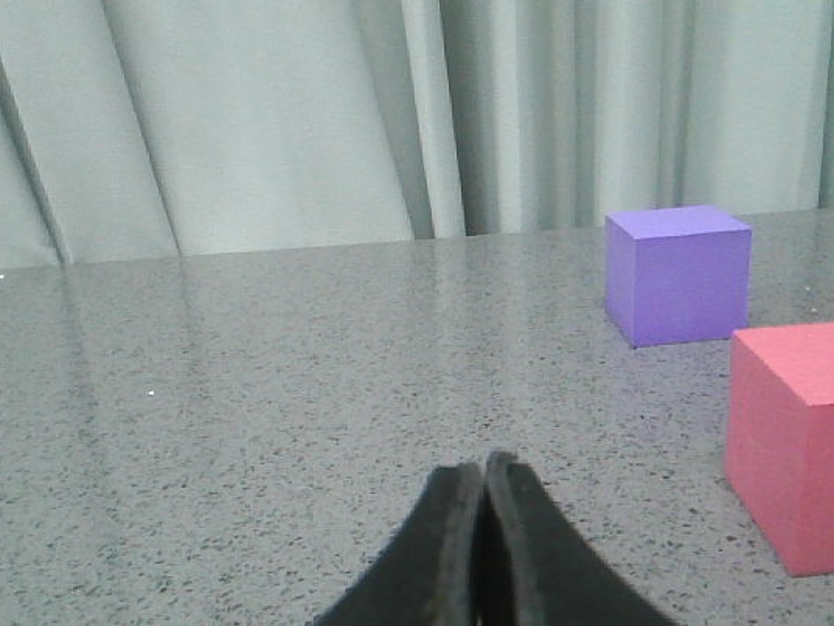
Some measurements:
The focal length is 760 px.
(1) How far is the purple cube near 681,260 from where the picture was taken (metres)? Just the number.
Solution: 0.388
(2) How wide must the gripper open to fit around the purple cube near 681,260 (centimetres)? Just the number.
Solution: 7.8
